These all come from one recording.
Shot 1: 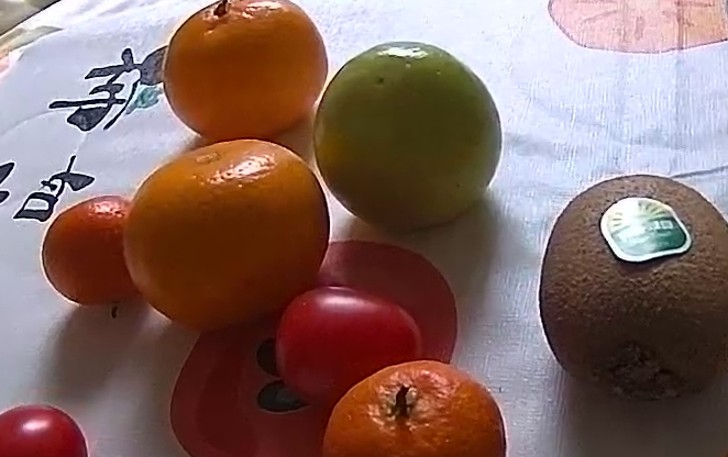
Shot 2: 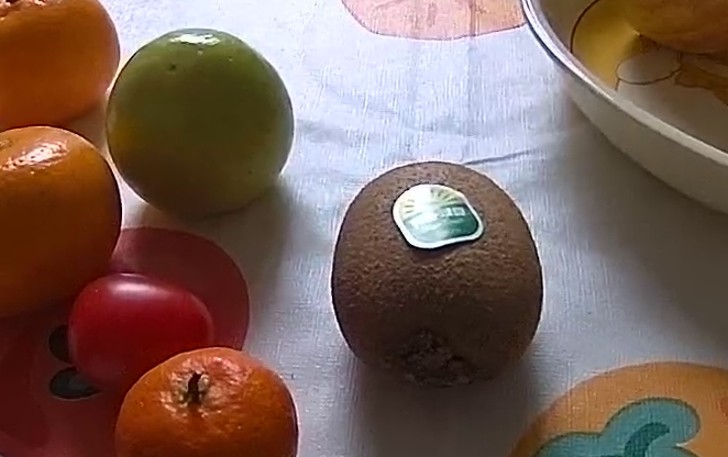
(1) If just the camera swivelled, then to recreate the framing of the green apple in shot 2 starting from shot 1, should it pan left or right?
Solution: right
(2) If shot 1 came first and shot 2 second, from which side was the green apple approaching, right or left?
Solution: right
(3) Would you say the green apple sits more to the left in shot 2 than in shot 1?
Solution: yes
